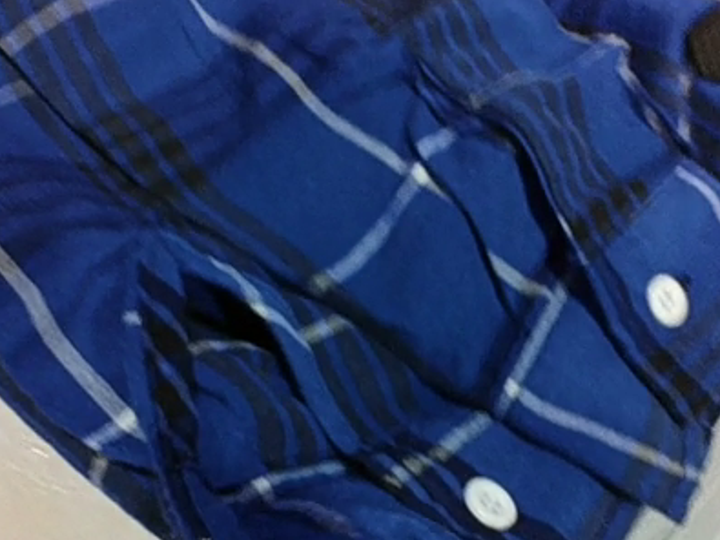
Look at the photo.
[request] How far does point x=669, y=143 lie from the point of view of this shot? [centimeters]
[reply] 16.8
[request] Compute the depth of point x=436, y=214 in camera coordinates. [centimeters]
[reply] 16.1
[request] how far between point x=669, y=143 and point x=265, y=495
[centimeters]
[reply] 15.0
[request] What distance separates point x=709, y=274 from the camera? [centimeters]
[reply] 15.2
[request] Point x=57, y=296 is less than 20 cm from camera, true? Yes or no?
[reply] Yes
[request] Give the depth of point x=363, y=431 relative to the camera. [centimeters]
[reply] 14.4
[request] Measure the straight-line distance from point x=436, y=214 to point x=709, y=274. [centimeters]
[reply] 7.8
